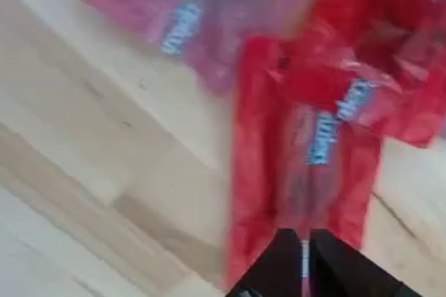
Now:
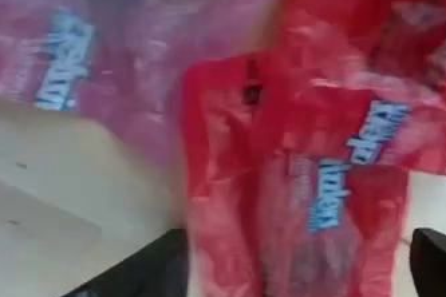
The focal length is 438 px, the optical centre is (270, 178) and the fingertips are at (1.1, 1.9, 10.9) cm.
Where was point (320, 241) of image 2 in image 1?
[312, 173]
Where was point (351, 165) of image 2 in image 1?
[339, 120]
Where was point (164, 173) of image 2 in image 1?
[223, 106]
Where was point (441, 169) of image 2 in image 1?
[399, 135]
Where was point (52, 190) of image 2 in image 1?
[155, 107]
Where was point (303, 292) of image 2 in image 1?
[296, 211]
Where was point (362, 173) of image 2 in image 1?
[344, 128]
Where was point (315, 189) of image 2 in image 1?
[314, 133]
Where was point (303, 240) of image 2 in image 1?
[300, 169]
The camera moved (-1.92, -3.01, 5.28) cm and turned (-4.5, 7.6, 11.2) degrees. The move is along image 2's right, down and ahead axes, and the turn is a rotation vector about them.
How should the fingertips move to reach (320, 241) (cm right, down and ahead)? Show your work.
Match in image 1: (312, 173)
Lens distortion: small
Without the rotation = (312, 173) rotated by (4.5, -7.6, -11.2) degrees = (249, 136)
Shift in y = 136 - 241 = -105 px
Pixels from centre = 136 - 178 = -42 px
Depth = (focal length * move down - pixels from centre * move ahead) / shift = (438 * (-3.01) - (-42) * 5.28) / (-105) = (-1318.38 - (-221.76)) / (-105) = -1096.62 / (-105) = 10.4 cm
Right of the camera = (x - centre x) * depth / focal length = (320 - 270) * 10.4 / 438 = 1.2 cm
Down from the camera = (y - centre y) * depth / focal length = (241 - 178) * 10.4 / 438 = 1.5 cm
Offset = (right, down, depth) - fingertips = (1.2, 1.5, 10.4) - (1.1, 1.9, 10.9) = (0.1, -0.4, -0.5) cm
Would the fingertips close on that exact spot? yes
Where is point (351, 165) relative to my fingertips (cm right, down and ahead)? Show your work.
Match in image 1: (339, 120)
Lens distortion: small
Without the rotation = (339, 120) rotated by (4.5, -7.6, -11.2) degrees = (265, 79)
Shift in x = 265 - 351 = -86 px
Pixels from centre = 265 - 270 = -5 px
Depth = (focal length * move right - pixels from centre * move ahead) / shift = (438 * (-1.92) - (-5) * 5.28) / (-86) = (-840.96 - (-26.4)) / (-86) = -814.56 / (-86) = 9.5 cm
Right of the camera = (x - centre x) * depth / focal length = (351 - 270) * 9.5 / 438 = 1.8 cm
Down from the camera = (y - centre y) * depth / focal length = (165 - 178) * 9.5 / 438 = -0.3 cm
Offset = (right, down, depth) - fingertips = (1.8, -0.3, 9.5) - (1.1, 1.9, 10.9) = (0.7, -2.2, -1.4) cm
Would the fingertips close on that exact spot? no
